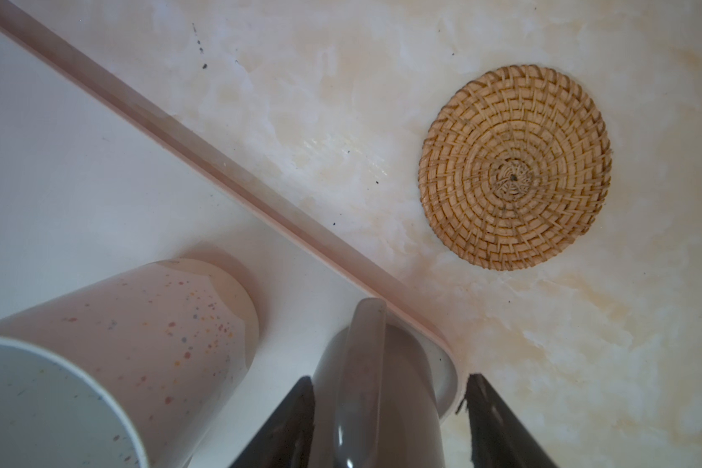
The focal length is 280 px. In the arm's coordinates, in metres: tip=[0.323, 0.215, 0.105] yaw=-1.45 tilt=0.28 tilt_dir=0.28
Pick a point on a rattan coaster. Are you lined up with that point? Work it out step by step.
Rattan coaster: pixel (516, 162)
Spot straight below the gripper: (386, 390)
Gap right in the image ~ 0.070 m
Gap up in the image ~ 0.072 m
Image right, in the arm's axes = (cos(yaw), sin(yaw)) = (cos(-1.45), sin(-1.45)) = (0.121, -0.993)
Image up, in the arm's axes = (-sin(yaw), cos(yaw)) = (0.993, 0.121)
Move = gap right * image right + gap up * image up = 0.070 * (0.121, -0.993) + 0.072 * (0.993, 0.121) = (0.080, -0.061) m
Target = tip + move = (0.323, 0.215) + (0.080, -0.061) = (0.403, 0.154) m
Length of the move = sqrt(0.080**2 + (-0.061)**2) = 0.101 m
Lined up (within 0.02 m)? 0.101 >= 0.02, so no
